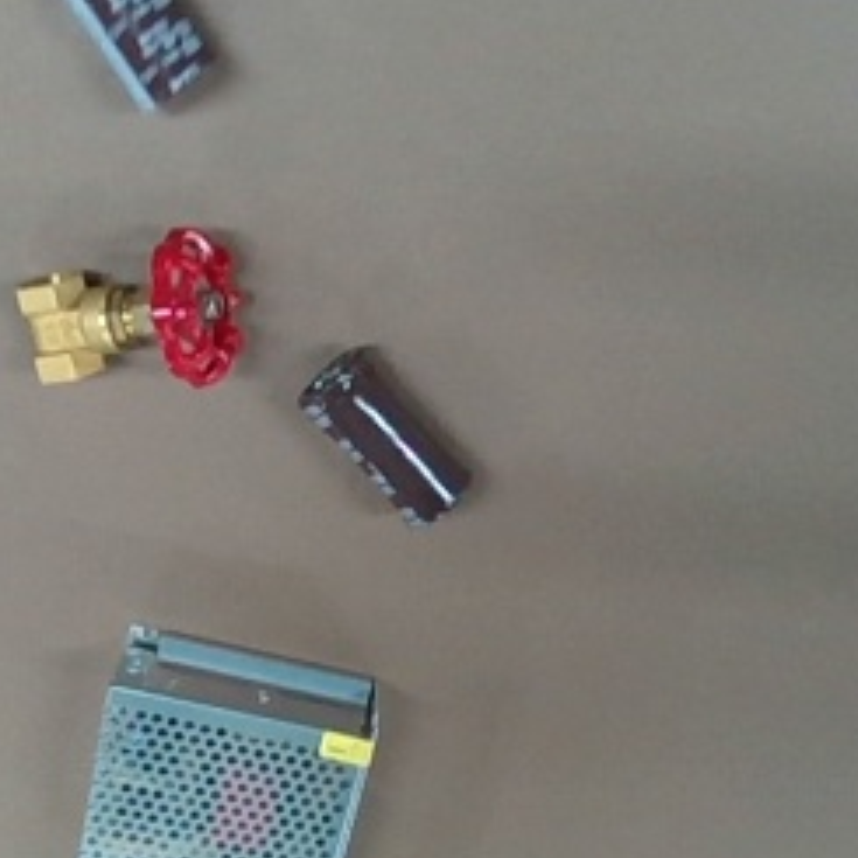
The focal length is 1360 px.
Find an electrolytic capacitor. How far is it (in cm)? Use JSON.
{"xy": [390, 436], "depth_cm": 46.8}
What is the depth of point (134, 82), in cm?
42.6
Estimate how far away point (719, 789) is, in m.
0.532
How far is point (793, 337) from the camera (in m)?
0.465
